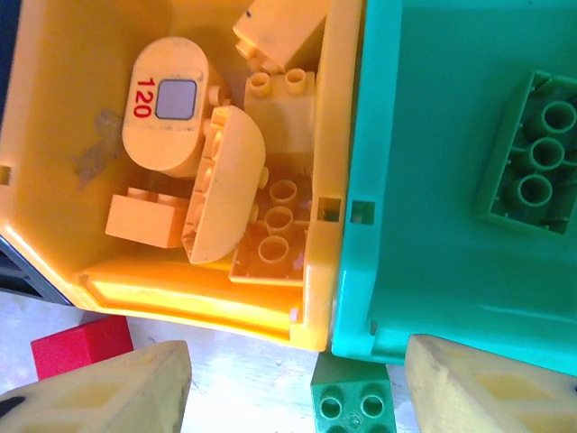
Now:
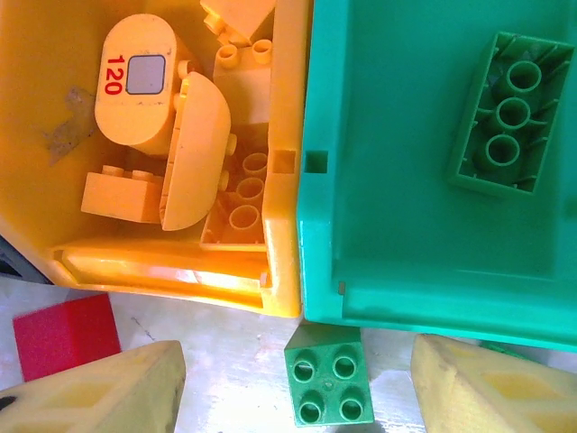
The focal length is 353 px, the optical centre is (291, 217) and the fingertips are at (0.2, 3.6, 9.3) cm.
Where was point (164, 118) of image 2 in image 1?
[193, 145]
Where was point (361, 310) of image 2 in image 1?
[389, 348]
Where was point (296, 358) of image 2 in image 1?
[322, 394]
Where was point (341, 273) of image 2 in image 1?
[374, 314]
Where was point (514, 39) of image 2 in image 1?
[550, 79]
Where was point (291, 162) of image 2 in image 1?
[336, 210]
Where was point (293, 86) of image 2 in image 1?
[341, 131]
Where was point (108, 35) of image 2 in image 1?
[138, 57]
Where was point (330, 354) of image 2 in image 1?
[358, 392]
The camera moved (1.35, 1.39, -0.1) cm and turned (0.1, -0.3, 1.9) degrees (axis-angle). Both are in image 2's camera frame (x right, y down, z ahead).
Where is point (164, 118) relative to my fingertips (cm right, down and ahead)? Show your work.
Match in image 1: (193, 145)
Lens distortion: small
With the camera's turn undone = (193, 145) rotated by (-0.1, 0.3, -1.9) degrees = (193, 149)
Shift in y = 149 - 118 = 31 px
Pixels from centre = 149 - 217 = -68 px
Depth = (focal length * move down - pixels from centre * move ahead) / shift = (353 * 1.39 - (-68) * (-0.1)) / 31 = (490.67 - 6.8) / 31 = 483.87 / 31 = 15.6 cm
Right of the camera = (x - centre x) * depth / focal length = (164 - 291) * 15.6 / 353 = -5.6 cm
Down from the camera = (y - centre y) * depth / focal length = (118 - 217) * 15.6 / 353 = -4.4 cm
From the fingertips = (right, down, depth) - fingertips = (-5.6, -4.4, 15.6) - (0.2, 3.6, 9.3) = (-5.8, -8.0, 6.3) cm
Between the fingers? no
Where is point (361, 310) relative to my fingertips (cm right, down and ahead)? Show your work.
Match in image 1: (389, 348)
Lens distortion: small
With the camera's turn undone = (389, 348) rotated by (-0.1, 0.3, -1.9) degrees = (395, 346)
Shift in y = 346 - 310 = 36 px
Pixels from centre = 346 - 217 = 129 px
Depth = (focal length * move down - pixels from centre * move ahead) / shift = (353 * 1.39 - 129 * (-0.1)) / 36 = (490.67 - (-12.9)) / 36 = 503.57 / 36 = 14.0 cm
Right of the camera = (x - centre x) * depth / focal length = (361 - 291) * 14.0 / 353 = 2.8 cm
Down from the camera = (y - centre y) * depth / focal length = (310 - 217) * 14.0 / 353 = 3.7 cm
From the fingertips = (right, down, depth) - fingertips = (2.8, 3.7, 14.0) - (0.2, 3.6, 9.3) = (2.6, 0.1, 4.7) cm
Between the fingers? no
